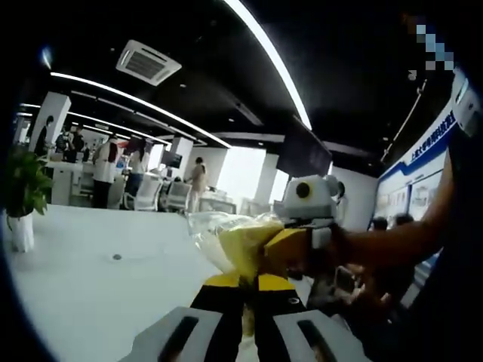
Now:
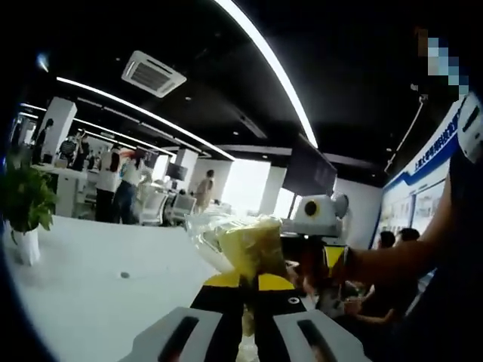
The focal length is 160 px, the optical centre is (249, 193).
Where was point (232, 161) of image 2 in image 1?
[227, 149]
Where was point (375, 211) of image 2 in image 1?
[371, 200]
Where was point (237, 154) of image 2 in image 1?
[232, 142]
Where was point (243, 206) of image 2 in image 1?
[239, 193]
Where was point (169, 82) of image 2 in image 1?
[164, 70]
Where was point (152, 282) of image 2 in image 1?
[145, 264]
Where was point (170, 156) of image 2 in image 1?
[165, 145]
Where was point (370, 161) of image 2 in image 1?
[366, 149]
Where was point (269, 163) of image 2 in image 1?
[264, 150]
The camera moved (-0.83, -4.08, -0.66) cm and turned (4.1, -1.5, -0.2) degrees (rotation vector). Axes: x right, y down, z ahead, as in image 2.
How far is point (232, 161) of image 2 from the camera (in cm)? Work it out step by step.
In image 1: (227, 149)
Lens distortion: small
Without the rotation = (227, 149) rotated by (-4.1, 1.5, 0.2) degrees = (232, 161)
Disparity in x = 232 - 232 = 0 px, too small to triangulate
Estimated depth: about 479.9 cm
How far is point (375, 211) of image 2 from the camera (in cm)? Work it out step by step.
In image 1: (371, 200)
Lens distortion: too large to triangulate
Estimated depth: about 242.6 cm
